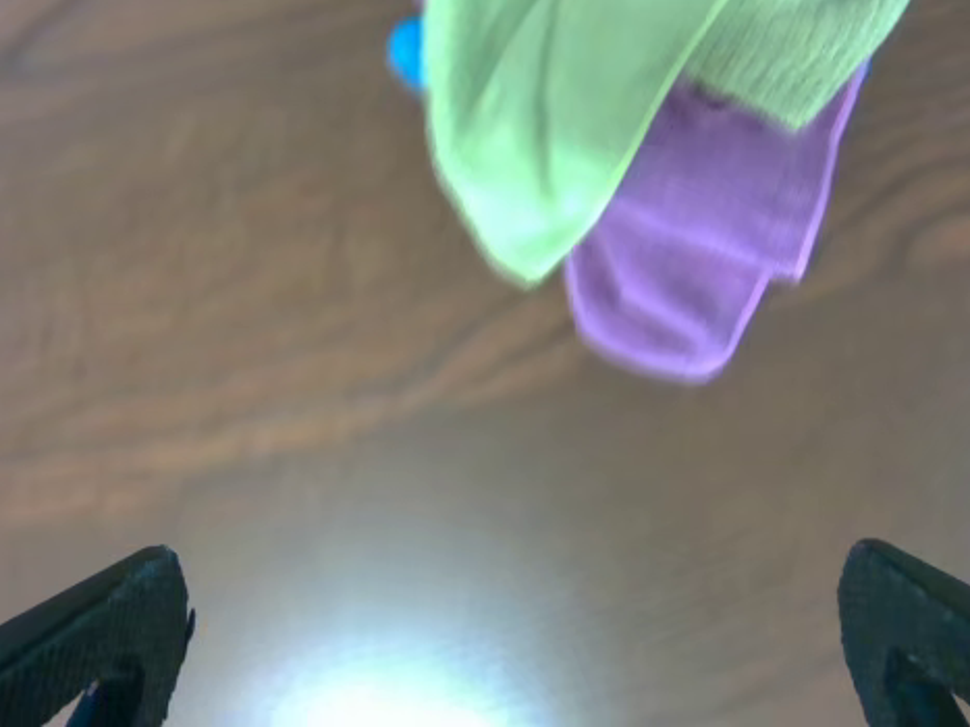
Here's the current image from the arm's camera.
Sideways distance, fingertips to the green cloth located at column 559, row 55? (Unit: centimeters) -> right 2.2
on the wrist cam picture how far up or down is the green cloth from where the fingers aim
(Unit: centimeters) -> up 6.7
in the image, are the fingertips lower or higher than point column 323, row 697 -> higher
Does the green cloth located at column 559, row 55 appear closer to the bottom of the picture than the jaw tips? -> no
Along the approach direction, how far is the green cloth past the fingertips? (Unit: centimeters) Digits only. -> 22.4
